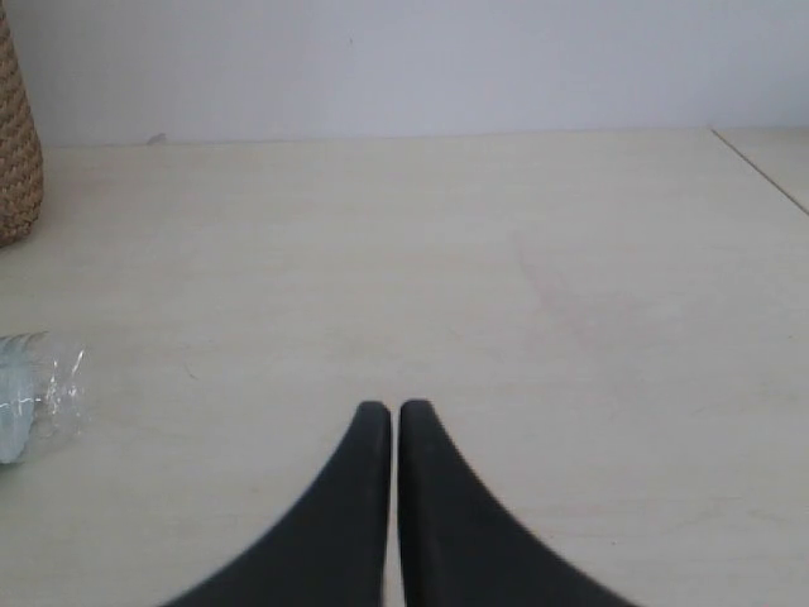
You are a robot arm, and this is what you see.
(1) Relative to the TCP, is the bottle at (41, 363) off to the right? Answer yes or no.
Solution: No.
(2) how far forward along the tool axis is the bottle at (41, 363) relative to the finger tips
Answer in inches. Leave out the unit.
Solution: 9.6
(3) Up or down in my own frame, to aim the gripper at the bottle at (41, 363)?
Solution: down
